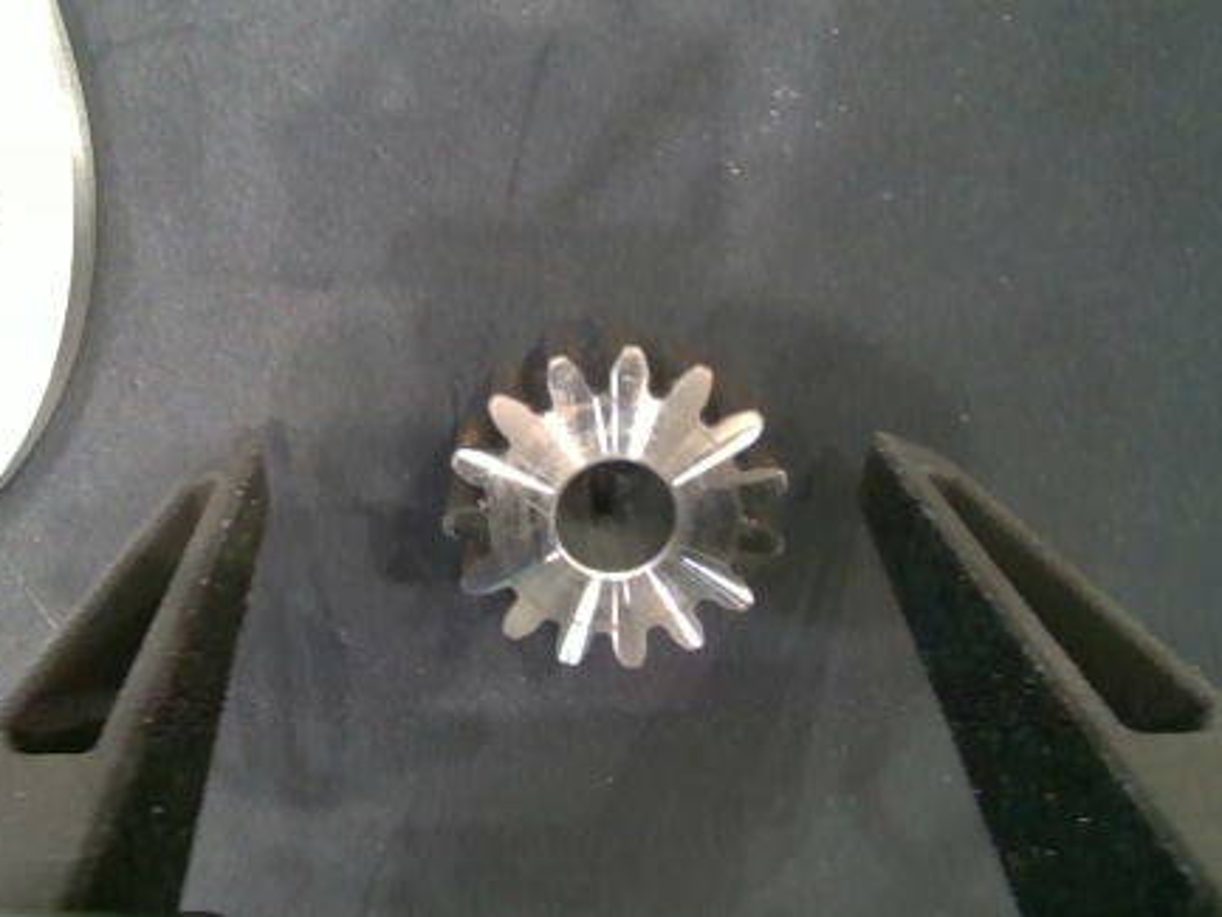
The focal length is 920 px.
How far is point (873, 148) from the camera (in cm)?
12.1
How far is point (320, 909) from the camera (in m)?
0.168
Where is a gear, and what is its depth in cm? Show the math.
Position in the image: (579, 523)
Edge pixels: (603, 633), (631, 344)
Apparent span = √((631 − 603)² + (633 − 344)²) = 290 px
True span ≈ 3.6 cm
Depth = focal length × true span ÷ apparent span = 920 × 3.6 ÷ 290 = 11.4 cm
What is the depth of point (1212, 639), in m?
0.141
